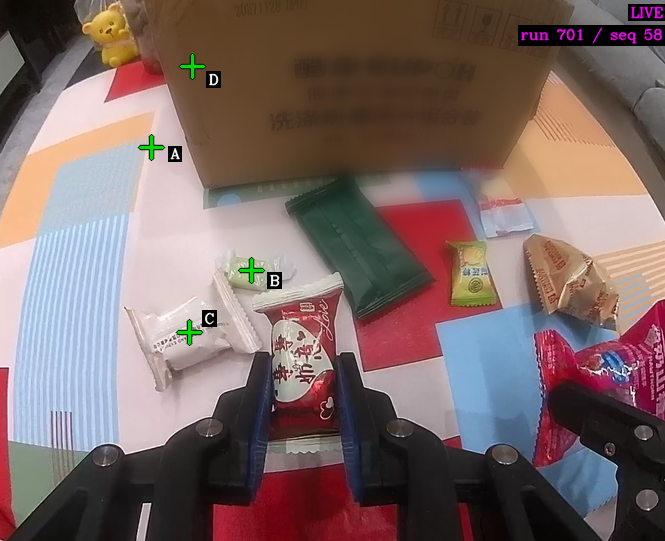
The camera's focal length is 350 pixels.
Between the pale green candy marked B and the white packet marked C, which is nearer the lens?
the white packet
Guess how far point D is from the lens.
0.143 metres
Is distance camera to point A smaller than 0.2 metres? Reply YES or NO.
NO
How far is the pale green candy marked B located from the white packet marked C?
0.054 metres
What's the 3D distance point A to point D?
0.147 metres
